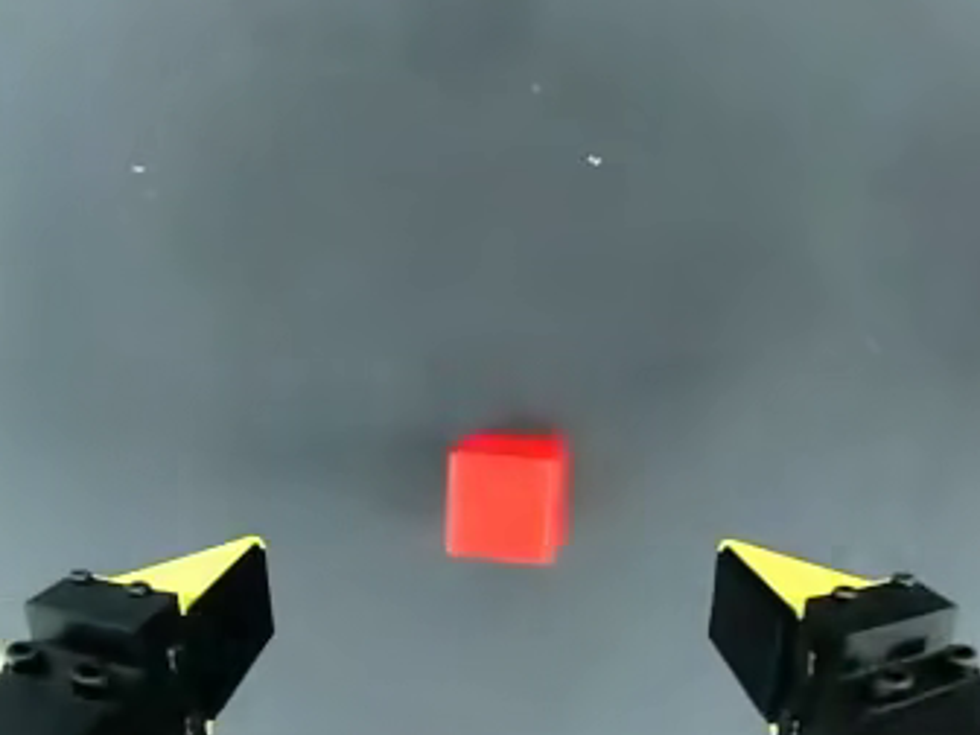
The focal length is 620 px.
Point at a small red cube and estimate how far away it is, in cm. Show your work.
Pixel: (506, 479)
Edges: (447, 500), (564, 500)
Apparent size = 564 - 447 = 117 px
True size ≈ 3.2 cm
Depth = focal length × true size / apparent size = 620 × 3.2 / 117 = 17.0 cm
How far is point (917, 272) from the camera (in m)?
0.164
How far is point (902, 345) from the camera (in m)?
0.165
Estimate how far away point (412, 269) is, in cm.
20.0
